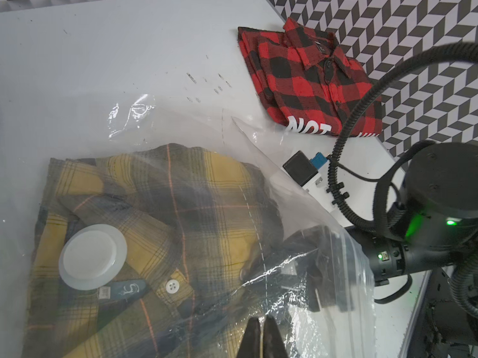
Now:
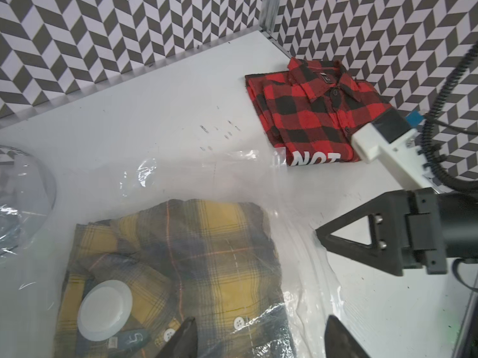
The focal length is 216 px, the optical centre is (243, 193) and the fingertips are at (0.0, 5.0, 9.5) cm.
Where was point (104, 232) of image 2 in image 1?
[87, 172]
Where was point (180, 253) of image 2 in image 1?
[185, 202]
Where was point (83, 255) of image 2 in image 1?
[62, 194]
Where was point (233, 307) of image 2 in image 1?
[242, 260]
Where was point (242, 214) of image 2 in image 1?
[246, 172]
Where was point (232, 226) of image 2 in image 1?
[237, 182]
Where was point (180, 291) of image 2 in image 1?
[182, 243]
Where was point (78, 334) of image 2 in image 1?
[61, 282]
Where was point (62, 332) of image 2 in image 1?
[40, 279]
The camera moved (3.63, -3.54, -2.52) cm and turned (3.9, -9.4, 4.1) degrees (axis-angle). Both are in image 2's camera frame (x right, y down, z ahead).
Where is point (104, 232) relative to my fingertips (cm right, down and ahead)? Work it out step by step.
Same point in image 1: (87, 172)
Lens distortion: small, but non-square pixels can throw off triangulation
Depth ≈ 24.7 cm
Right of the camera ≈ -16.0 cm
Down from the camera ≈ 4.2 cm
From the fingertips = (right, down, depth) - fingertips = (-16.0, 4.2, 24.7) - (0.0, 5.0, 9.5) = (-16.0, -0.8, 15.2) cm
Between the fingers? no
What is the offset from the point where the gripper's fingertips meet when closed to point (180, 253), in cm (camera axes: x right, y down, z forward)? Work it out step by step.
Same point in image 1: (185, 202)
Lens distortion: small, but non-square pixels can throw off triangulation
Depth ≈ 23.6 cm
Right of the camera ≈ -6.9 cm
Down from the camera ≈ 6.2 cm
From the fingertips = (right, down, depth) - fingertips = (-6.9, 6.2, 23.6) - (0.0, 5.0, 9.5) = (-6.9, 1.2, 14.1) cm
Between the fingers? no
